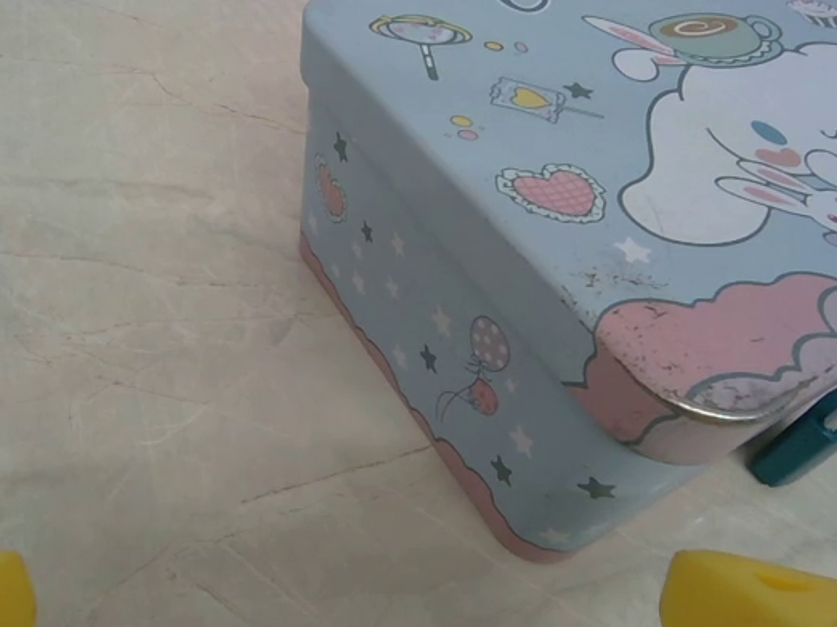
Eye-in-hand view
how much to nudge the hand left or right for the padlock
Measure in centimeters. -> 11.5 cm to the right
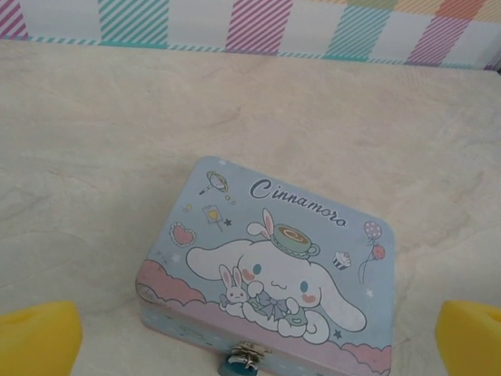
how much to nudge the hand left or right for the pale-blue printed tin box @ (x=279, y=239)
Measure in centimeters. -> 1.7 cm to the right
